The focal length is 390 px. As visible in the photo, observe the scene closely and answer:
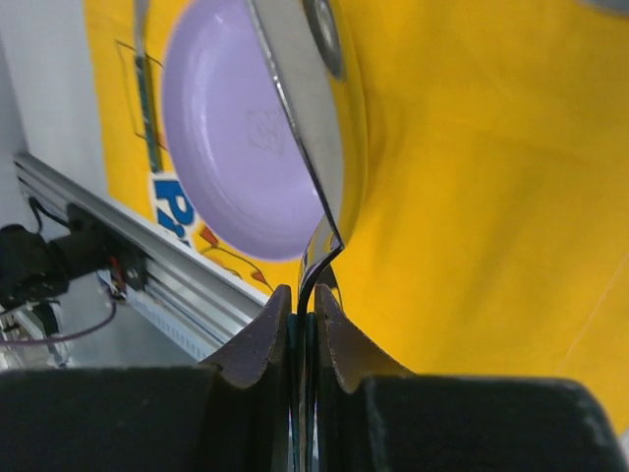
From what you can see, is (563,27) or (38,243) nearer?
(563,27)

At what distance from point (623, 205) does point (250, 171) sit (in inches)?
9.88

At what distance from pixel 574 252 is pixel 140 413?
228 millimetres

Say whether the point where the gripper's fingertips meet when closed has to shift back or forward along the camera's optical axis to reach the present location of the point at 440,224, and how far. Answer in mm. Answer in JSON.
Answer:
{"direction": "forward", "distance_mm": 93}

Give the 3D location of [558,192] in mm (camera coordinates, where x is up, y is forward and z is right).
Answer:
(24, 197, 126)

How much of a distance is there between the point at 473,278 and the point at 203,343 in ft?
1.168

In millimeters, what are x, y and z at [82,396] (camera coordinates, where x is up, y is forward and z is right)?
(-13, 32, -20)

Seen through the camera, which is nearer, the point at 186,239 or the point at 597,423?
the point at 597,423

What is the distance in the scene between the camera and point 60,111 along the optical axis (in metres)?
0.515

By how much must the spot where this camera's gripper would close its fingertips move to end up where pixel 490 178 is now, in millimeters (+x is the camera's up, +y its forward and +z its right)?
(54, 65, 102)

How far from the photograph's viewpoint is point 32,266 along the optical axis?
454mm

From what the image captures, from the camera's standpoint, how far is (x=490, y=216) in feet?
0.727

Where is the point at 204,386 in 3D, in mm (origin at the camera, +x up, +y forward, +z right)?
(-13, 33, -9)

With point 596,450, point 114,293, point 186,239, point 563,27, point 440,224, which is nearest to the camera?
point 596,450

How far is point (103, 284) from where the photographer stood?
2.033ft

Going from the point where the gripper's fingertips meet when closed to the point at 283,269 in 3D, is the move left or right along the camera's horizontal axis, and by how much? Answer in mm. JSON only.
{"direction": "left", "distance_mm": 24}

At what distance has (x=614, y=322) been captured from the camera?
201 millimetres

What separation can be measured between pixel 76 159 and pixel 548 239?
22.70 inches

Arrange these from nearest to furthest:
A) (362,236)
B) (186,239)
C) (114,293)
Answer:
(362,236)
(186,239)
(114,293)

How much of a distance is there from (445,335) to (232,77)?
0.251 meters

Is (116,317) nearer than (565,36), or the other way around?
(565,36)

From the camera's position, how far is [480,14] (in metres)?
0.191

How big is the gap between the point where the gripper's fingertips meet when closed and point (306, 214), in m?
0.158

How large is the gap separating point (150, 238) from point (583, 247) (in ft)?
1.502

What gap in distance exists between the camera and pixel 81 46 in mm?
427

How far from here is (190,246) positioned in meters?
0.428

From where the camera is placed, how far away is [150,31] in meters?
0.346
